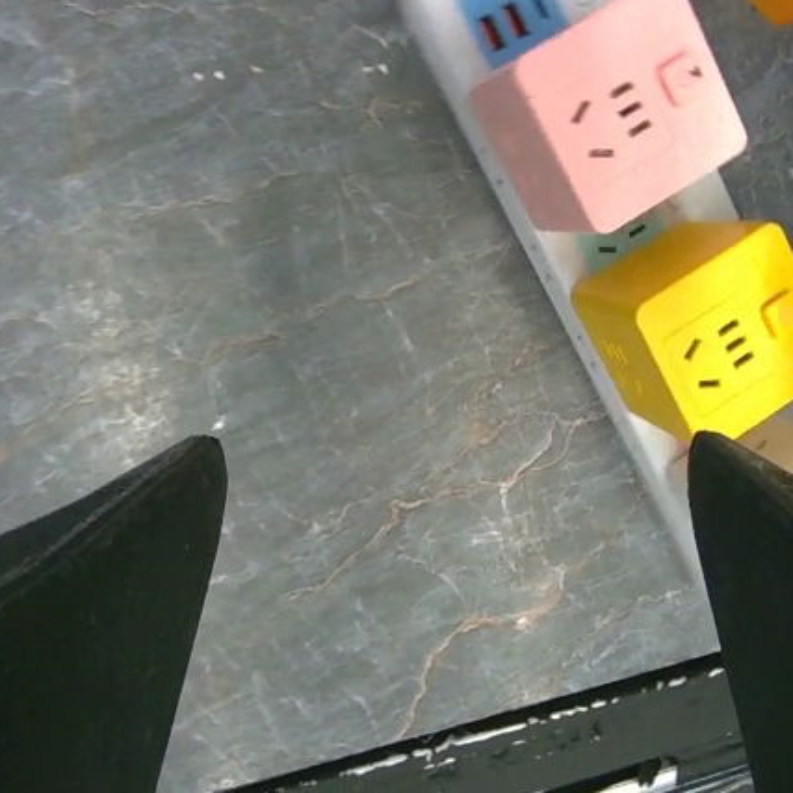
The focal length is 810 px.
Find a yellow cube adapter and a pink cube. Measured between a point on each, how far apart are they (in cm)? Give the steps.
Yellow cube adapter: pixel (699, 314), depth ≈ 25.9 cm
Pink cube: pixel (606, 110), depth ≈ 23.9 cm
Offset across the image ≈ 6.9 cm
Depth offset = 25.9 - 23.9 = 2.0 cm
Straight-line distance = sqrt(offset across the image^2 + depth offset^2) = sqrt(6.9^2 + 2.0^2) = 7.2 cm
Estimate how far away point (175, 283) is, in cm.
30.3
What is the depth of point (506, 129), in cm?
25.9
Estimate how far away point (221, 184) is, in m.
0.301
